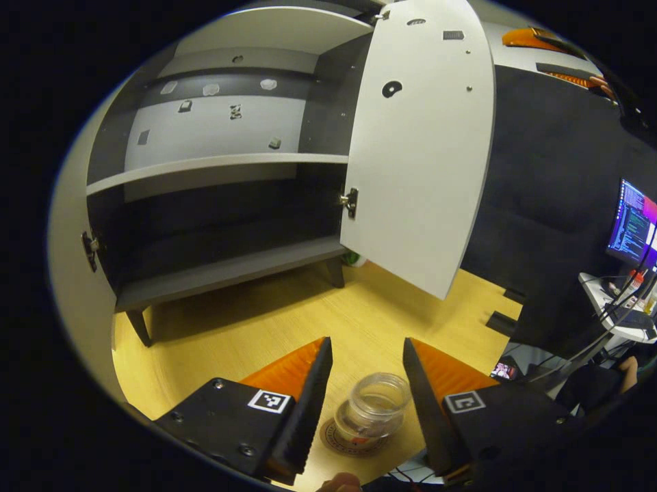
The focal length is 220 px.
Less than 110 cm between the lens and the cabinet seen at x=220, y=205?
yes

Less than 40 cm between the lens and point x=447, y=166?
yes

Less than 30 cm between the lens and point x=254, y=134?
no

Less than 10 cm between the lens and point x=382, y=204?
no

Less than 30 cm between the lens and point x=498, y=195?
no

Less than 70 cm between the lens and point x=321, y=211?
yes

